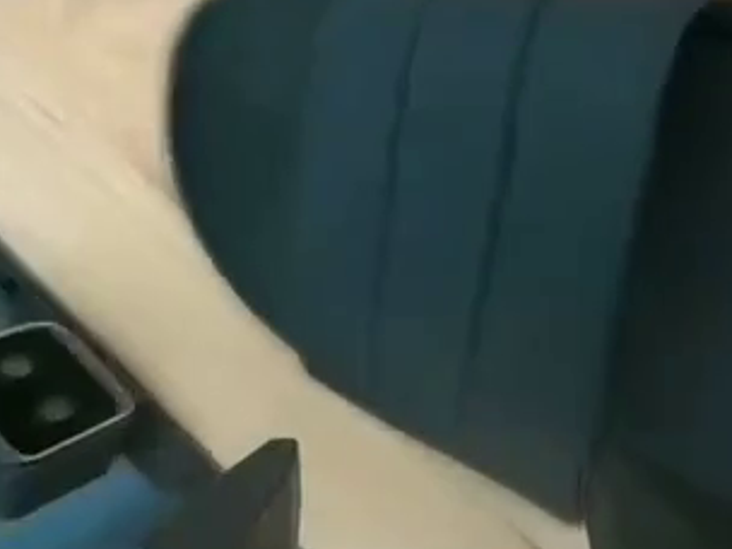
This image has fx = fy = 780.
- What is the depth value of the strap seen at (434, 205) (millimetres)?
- 139 mm
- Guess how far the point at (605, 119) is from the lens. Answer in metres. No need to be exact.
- 0.12 m
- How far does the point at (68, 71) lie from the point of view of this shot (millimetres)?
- 243 mm
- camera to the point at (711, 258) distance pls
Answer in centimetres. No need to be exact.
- 13 cm
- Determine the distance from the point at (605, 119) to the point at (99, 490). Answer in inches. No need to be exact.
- 8 in
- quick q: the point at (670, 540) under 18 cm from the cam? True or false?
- true
